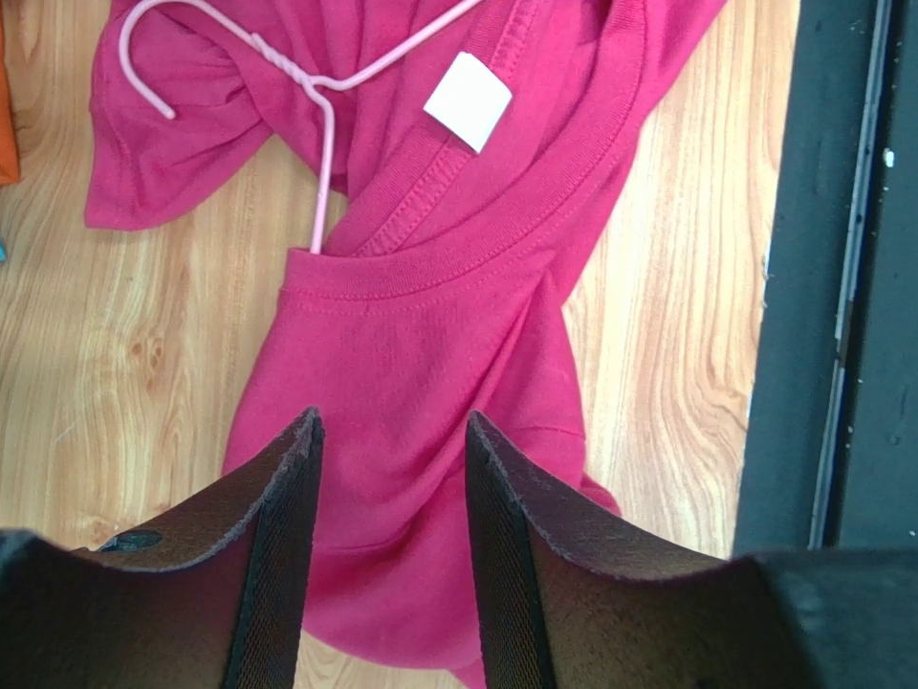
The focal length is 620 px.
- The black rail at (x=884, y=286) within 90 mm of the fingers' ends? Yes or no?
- No.
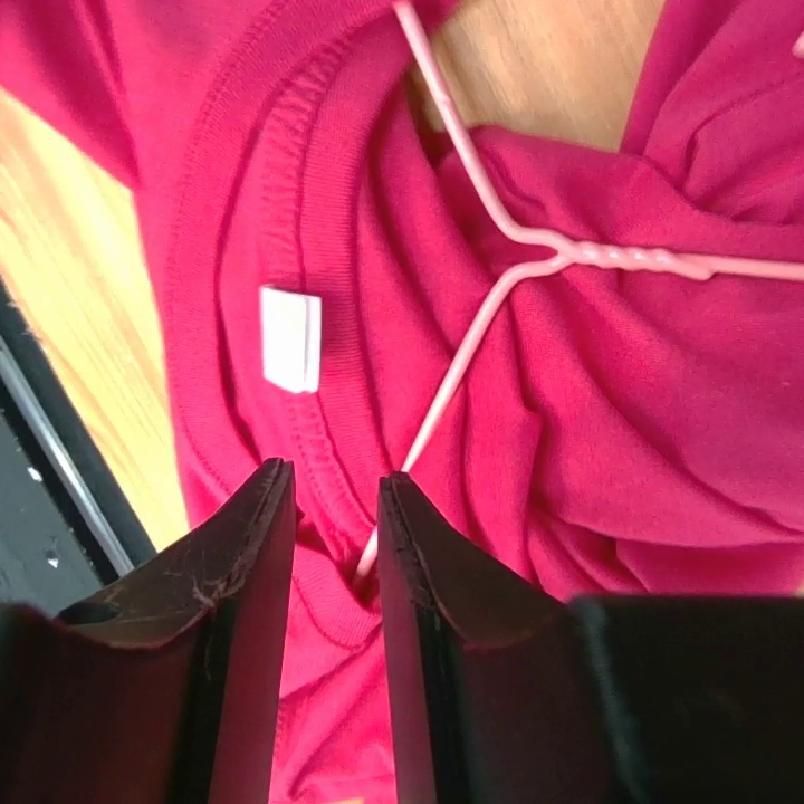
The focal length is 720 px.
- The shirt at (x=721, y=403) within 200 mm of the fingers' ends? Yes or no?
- Yes.
